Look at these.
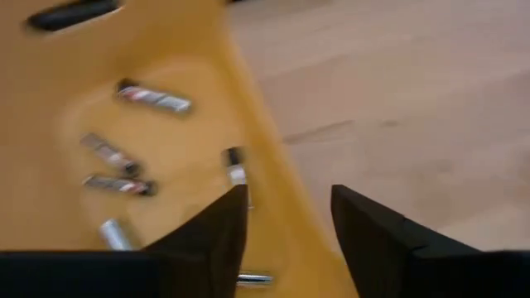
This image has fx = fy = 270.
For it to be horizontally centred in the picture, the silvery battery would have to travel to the right.
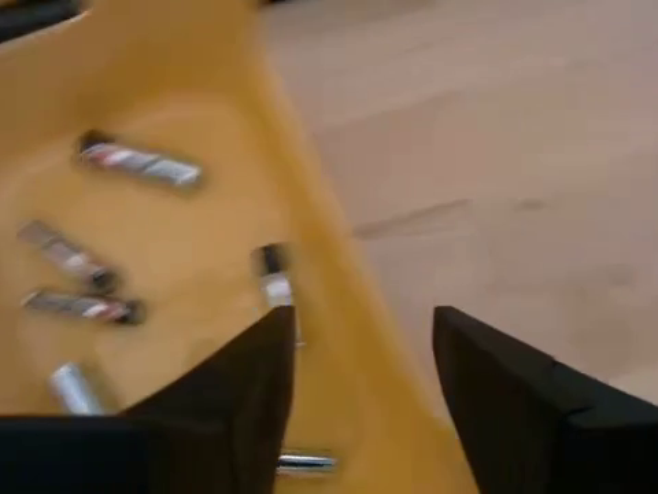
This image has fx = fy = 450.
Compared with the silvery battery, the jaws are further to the right in the image.
